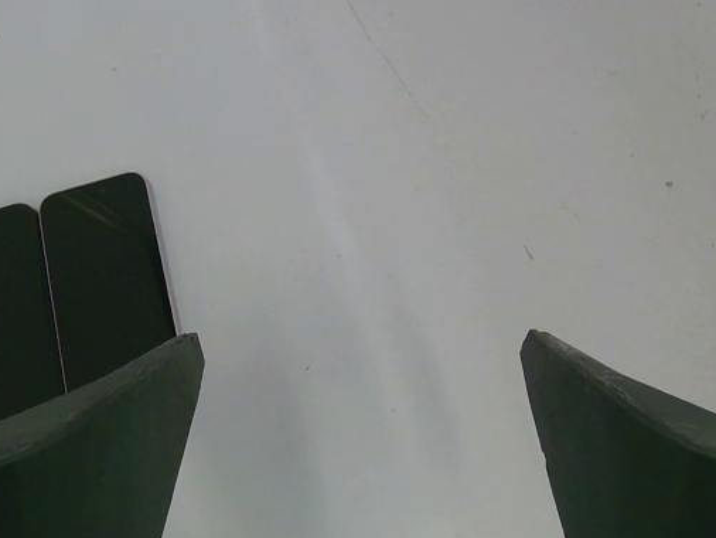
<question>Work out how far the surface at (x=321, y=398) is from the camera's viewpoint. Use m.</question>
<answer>0.324m</answer>
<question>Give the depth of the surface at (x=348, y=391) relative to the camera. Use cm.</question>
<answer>32.4cm</answer>
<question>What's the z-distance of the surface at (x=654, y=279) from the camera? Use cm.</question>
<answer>33.6cm</answer>
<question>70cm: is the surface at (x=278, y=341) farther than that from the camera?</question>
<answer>No</answer>
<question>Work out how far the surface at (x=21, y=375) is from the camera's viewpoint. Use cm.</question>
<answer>32.9cm</answer>
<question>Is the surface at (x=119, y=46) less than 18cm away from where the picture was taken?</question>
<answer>No</answer>
